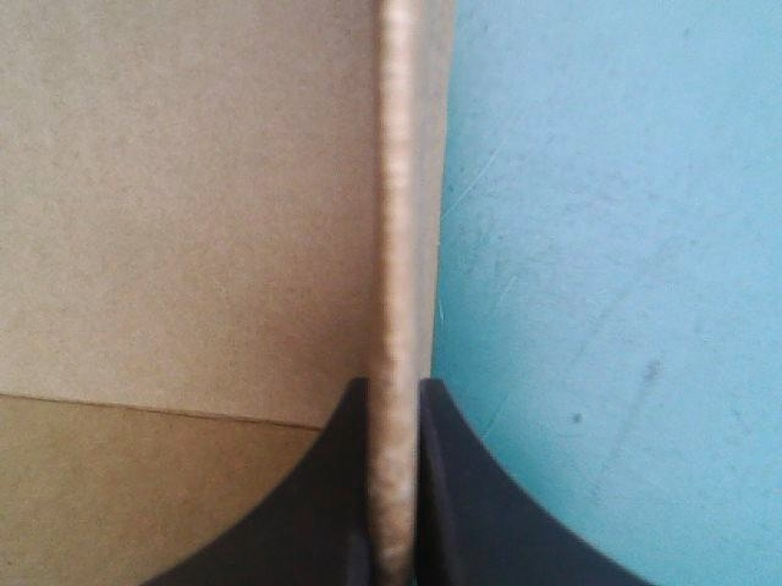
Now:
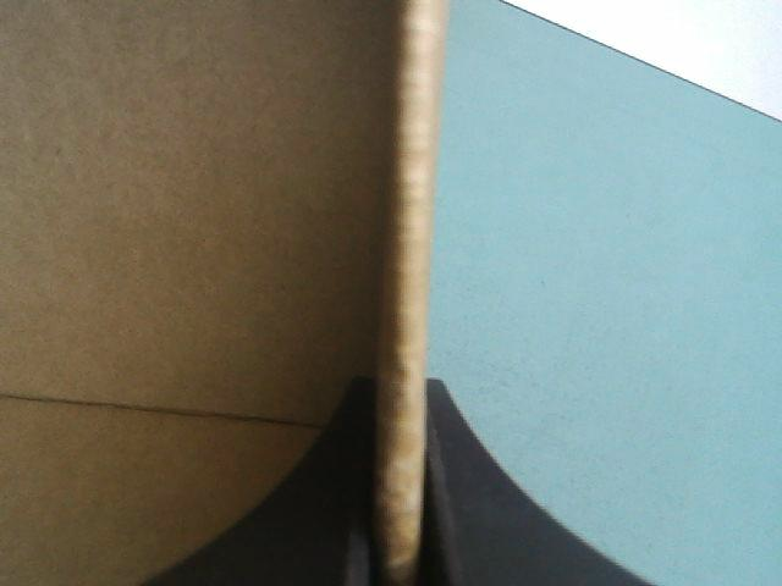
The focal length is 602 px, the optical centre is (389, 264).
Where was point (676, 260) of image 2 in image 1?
out of view
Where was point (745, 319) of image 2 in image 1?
out of view
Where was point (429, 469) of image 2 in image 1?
on the gripper
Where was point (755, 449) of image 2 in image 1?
out of view
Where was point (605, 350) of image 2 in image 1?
[775, 136]
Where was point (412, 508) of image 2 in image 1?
moved
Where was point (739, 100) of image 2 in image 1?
out of view
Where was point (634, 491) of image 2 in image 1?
out of view
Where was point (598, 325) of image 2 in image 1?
[767, 95]
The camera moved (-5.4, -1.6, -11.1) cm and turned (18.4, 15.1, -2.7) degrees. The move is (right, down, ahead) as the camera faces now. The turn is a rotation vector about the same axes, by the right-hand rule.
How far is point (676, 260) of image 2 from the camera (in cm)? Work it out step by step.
Same point in image 1: out of view, so can't triangulate
Depth by eye ≈ 43.7 cm
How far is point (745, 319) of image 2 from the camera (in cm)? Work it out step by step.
Same point in image 1: out of view, so can't triangulate
Depth by eye ≈ 43.2 cm
